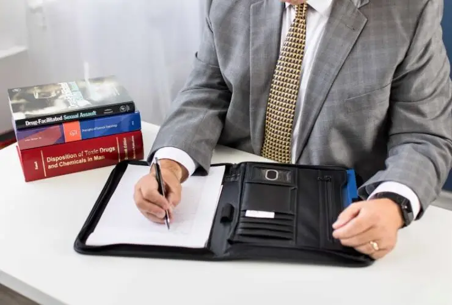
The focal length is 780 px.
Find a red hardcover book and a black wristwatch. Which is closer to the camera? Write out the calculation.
Red hardcover book: pixel (80, 155), depth ≈ 156.0 cm
Black wristwatch: pixel (401, 204), depth ≈ 135.9 cm
Depths: 135.9 < 156.0
Closer: black wristwatch
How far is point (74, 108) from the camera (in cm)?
153.3
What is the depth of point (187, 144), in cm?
154.2
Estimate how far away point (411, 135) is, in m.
1.486
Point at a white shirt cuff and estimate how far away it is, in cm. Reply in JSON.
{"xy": [400, 192], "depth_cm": 138.1}
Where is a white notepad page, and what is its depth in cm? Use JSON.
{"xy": [152, 232], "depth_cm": 135.7}
